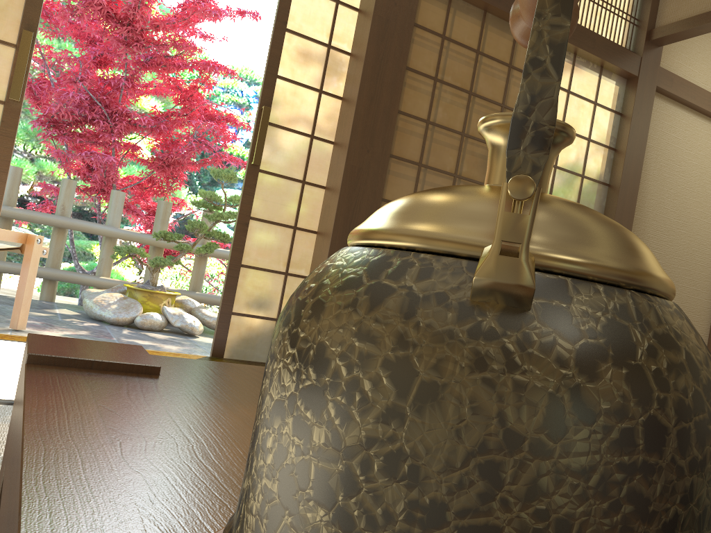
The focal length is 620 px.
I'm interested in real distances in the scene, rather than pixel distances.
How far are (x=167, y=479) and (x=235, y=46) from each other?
9726 millimetres

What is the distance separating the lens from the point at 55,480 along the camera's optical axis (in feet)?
1.09

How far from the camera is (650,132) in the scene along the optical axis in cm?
437

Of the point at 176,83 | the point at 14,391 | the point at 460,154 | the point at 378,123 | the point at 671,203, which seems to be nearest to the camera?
the point at 14,391

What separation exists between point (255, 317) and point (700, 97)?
3.63 metres

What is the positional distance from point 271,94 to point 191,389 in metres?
2.76

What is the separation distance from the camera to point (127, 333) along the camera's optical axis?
407 cm

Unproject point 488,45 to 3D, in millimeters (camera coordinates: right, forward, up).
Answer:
(796, 3685, 1324)

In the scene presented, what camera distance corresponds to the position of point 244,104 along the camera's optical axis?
9.37 m

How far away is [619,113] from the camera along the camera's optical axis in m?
4.23

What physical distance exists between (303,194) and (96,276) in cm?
269

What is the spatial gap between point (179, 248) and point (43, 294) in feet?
4.12

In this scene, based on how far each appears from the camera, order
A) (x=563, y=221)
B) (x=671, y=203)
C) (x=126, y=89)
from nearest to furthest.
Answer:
(x=563, y=221) < (x=671, y=203) < (x=126, y=89)

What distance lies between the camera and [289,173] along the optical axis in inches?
128

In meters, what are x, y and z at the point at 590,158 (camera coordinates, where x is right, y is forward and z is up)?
(1.58, 4.14, 0.73)

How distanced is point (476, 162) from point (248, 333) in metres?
1.68

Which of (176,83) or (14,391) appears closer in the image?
(14,391)

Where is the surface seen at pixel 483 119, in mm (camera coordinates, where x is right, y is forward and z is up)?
(51, 244, 58)

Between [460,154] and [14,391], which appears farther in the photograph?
[460,154]

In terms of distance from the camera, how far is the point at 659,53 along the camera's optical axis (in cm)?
426

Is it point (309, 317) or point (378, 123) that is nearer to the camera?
point (309, 317)

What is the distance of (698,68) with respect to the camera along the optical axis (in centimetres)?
458

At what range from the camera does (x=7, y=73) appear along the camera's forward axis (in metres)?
2.64
